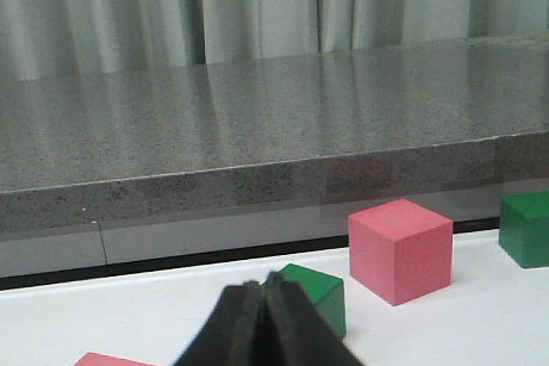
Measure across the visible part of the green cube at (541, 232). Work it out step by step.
Actual size ≈ 6.6 cm
Edges: (541, 192), (541, 266)
Size in pixels = 266 - 192 = 74 px
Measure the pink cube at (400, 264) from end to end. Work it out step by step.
Actual size ≈ 9.1 cm
Edges: (400, 199), (400, 303)
Size in pixels = 303 - 199 = 104 px
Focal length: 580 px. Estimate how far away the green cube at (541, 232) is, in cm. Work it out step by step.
Distance from the camera = focal length · actual size / size in pixels = 580 · 6.6 / 74 = 51.7 cm
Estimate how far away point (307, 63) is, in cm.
104.1
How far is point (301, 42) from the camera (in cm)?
113.5
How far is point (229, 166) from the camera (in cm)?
53.0
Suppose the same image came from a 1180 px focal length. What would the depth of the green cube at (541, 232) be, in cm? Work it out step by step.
Distance from the camera = focal length · actual size / size in pixels = 1180 · 6.6 / 74 = 105.2 cm
